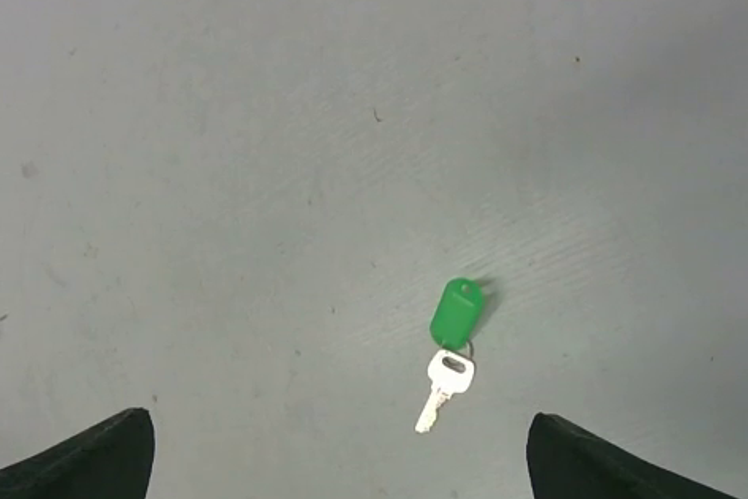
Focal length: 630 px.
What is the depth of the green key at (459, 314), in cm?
35.3
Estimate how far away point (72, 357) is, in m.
0.50
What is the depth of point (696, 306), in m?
0.30
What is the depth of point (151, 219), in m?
0.45
